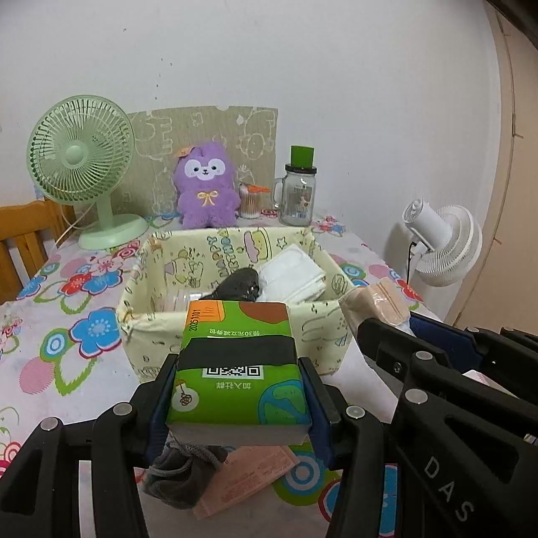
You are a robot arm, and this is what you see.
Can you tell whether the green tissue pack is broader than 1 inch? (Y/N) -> Y
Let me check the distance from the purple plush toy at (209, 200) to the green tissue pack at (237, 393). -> approximately 19.3 inches
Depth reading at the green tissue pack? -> approximately 3.5 inches
